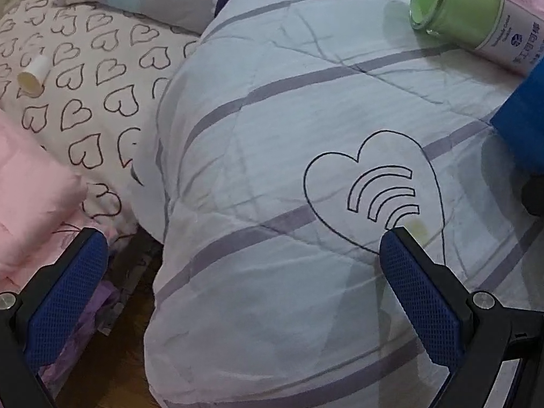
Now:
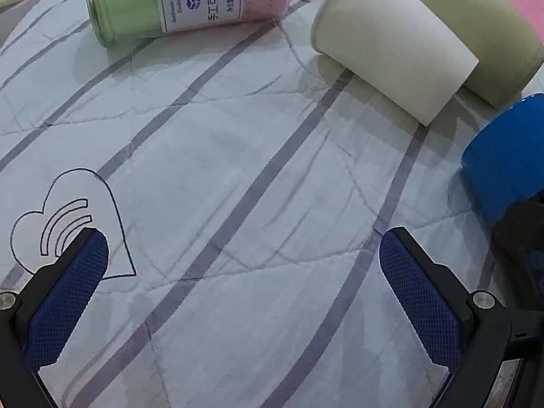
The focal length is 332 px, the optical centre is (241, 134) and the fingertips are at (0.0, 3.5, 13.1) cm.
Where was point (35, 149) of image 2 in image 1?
[344, 87]
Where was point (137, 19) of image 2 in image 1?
[466, 23]
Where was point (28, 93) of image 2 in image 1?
[330, 25]
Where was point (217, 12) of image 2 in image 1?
[523, 59]
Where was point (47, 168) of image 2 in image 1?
[362, 115]
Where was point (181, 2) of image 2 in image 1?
[509, 34]
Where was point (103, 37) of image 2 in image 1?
[433, 20]
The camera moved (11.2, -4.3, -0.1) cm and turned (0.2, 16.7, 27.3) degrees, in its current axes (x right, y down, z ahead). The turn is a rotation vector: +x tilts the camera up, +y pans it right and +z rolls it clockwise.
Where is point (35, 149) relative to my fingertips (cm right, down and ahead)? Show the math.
Match in image 1: (344, 87)
Lens distortion: too large to triangulate
Depth ~ 16.9 cm
Right of the camera ~ -12.2 cm
Down from the camera ~ 0.9 cm
From the fingertips = (right, down, depth) - fingertips = (-12.2, 0.9, 16.9) - (0.0, 3.5, 13.1) = (-12.2, -2.6, 3.8) cm
Between the fingers? no
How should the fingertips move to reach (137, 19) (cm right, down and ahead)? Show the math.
Match in image 1: (466, 23)
Lens distortion: too large to triangulate
Depth ~ 19.4 cm
Right of the camera ~ -6.6 cm
Down from the camera ~ -7.3 cm
From the fingertips = (right, down, depth) - fingertips = (-6.6, -7.3, 19.4) - (0.0, 3.5, 13.1) = (-6.6, -10.8, 6.3) cm
Between the fingers? no
